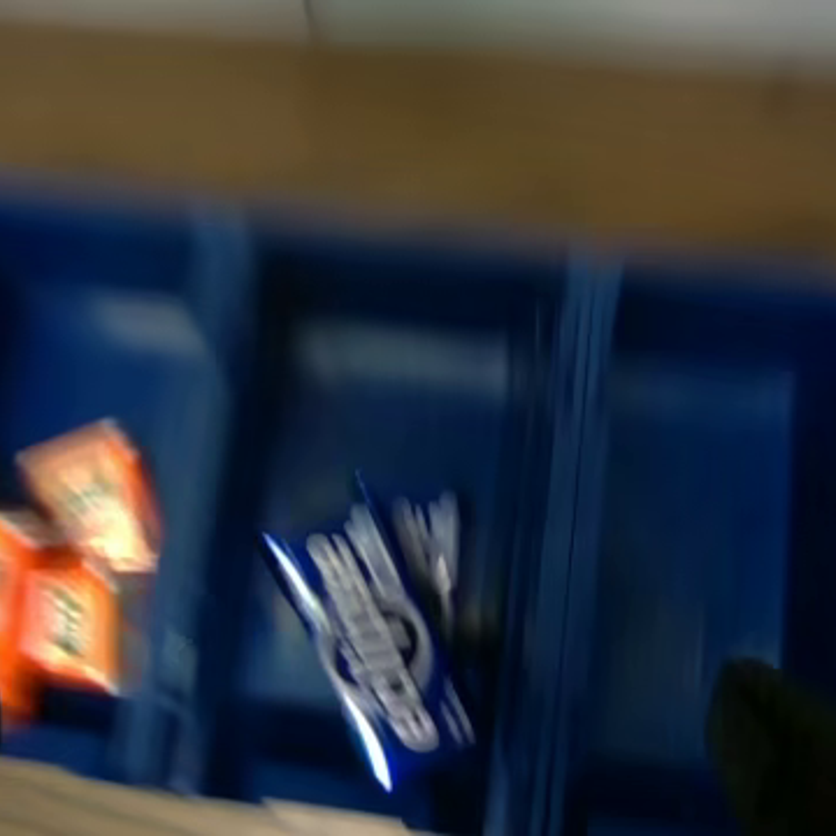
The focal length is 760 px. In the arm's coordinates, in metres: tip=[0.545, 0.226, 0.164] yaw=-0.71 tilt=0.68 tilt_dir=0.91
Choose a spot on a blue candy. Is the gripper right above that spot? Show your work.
Blue candy: at (377, 616)
Going straight down, the gripper lands at: (380, 608)
Error right in the image: about -0.001 m
Error up in the image: about -0.002 m
Image right, in the arm's axes = (cos(yaw), sin(yaw)) = (cos(-0.71), sin(-0.71)) = (0.758, -0.652)
Image up, in the arm's axes = (-sin(yaw), cos(yaw)) = (0.652, 0.758)
Move = error right * image right + error up * image up = -0.001 * (0.758, -0.652) + (-0.002) * (0.652, 0.758) = (-0.002, -0.001) m
New position = tip + move = (0.545, 0.226) + (-0.002, -0.001) = (0.543, 0.225) m
Length of the move = sqrt((-0.002)^2 + (-0.001)^2) = 0.002 m
Lined up (within 0.02 m)? 0.002 < 0.02, so yes
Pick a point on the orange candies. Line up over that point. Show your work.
Orange candies: at (31, 570)
Going straight down, the gripper lands at: (380, 608)
Error right in the image: about -0.109 m
Error up in the image: about 0.008 m
Image right, in the arm's axes = (cos(yaw), sin(yaw)) = (cos(-0.71), sin(-0.71)) = (0.758, -0.652)
Image up, in the arm's axes = (-sin(yaw), cos(yaw)) = (0.652, 0.758)
Move = error right * image right + error up * image up = -0.109 * (0.758, -0.652) + 0.008 * (0.652, 0.758) = (-0.077, 0.077) m
New position = tip + move = (0.545, 0.226) + (-0.077, 0.077) = (0.468, 0.303) m
Length of the move = sqrt((-0.077)^2 + 0.077^2) = 0.109 m
Lined up already (within 0.02 m)? 0.109 >= 0.02, so no
